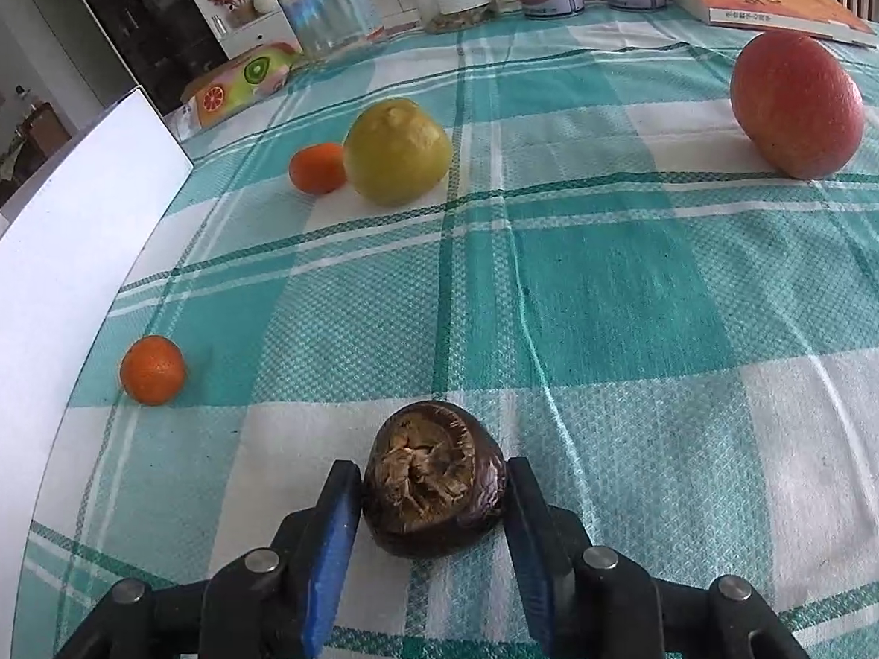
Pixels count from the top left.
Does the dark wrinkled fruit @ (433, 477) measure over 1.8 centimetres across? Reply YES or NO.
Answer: YES.
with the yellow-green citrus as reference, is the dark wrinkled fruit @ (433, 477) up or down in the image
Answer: Down.
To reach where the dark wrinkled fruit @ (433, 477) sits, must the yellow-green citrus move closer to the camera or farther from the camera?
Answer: Closer.
